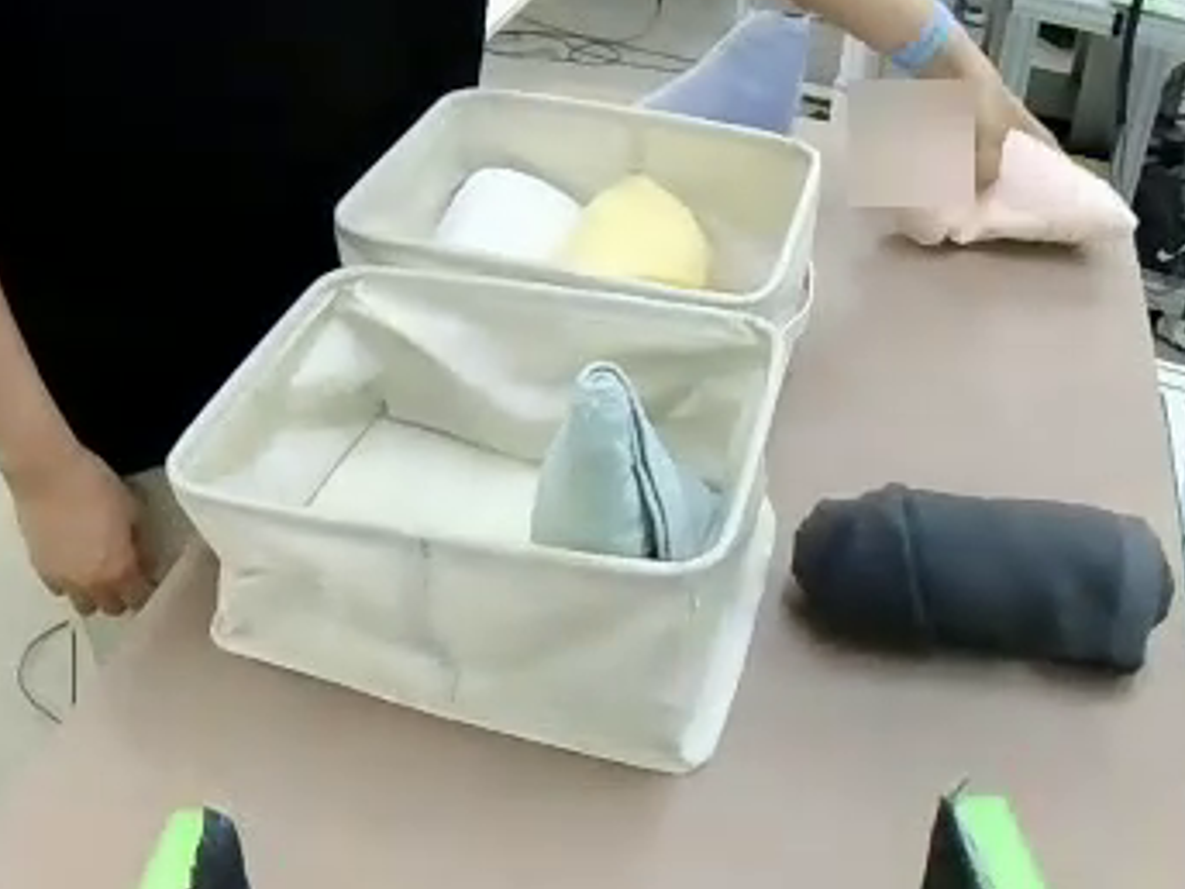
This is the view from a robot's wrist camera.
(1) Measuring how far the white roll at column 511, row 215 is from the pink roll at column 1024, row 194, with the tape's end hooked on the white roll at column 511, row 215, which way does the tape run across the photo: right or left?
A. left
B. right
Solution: B
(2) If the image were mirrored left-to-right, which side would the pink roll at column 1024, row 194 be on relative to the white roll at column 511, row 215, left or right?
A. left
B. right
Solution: A
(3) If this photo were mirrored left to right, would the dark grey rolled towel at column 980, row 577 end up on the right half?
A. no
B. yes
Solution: A
